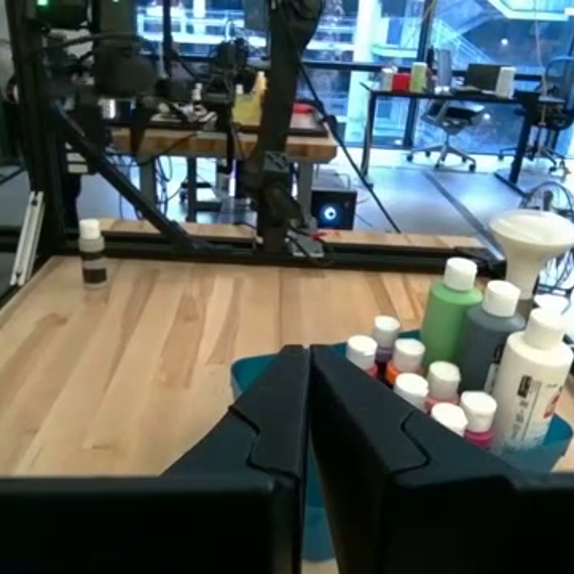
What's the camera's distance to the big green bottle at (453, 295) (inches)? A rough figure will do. 19 inches
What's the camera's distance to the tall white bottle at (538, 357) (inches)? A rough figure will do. 15 inches
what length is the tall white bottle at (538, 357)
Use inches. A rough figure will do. 4 inches
